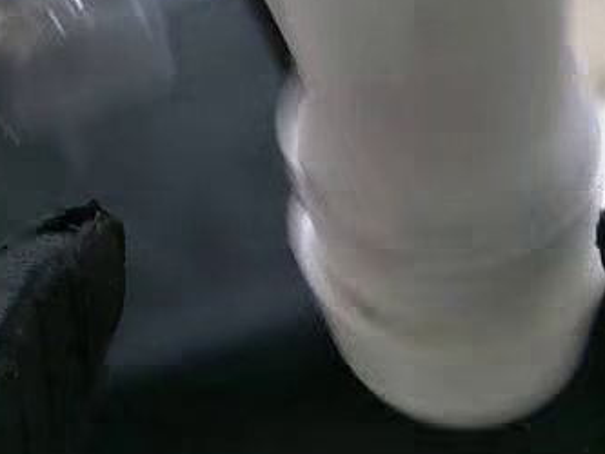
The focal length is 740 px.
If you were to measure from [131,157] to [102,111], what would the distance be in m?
0.026

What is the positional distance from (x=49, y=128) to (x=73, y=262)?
0.143 metres

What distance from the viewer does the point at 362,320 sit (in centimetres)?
11.8

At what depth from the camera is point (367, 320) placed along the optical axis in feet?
0.380

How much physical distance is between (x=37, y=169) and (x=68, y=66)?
0.048 meters

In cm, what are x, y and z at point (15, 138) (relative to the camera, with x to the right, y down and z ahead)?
(-8.6, -2.7, 21.8)

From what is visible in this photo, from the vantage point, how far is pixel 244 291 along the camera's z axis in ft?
0.529

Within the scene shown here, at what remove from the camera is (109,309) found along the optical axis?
0.329 ft

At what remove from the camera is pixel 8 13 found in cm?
26.8

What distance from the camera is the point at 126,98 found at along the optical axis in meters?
0.218

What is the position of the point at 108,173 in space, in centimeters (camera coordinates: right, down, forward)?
(-5.2, -1.5, 19.8)

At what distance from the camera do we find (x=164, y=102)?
0.698 ft

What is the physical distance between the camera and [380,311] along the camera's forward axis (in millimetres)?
111

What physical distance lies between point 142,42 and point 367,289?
0.158m

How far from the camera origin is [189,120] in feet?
0.674

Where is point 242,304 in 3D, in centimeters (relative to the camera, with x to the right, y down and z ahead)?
(-1.3, 1.6, 15.9)

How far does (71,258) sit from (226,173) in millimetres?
103
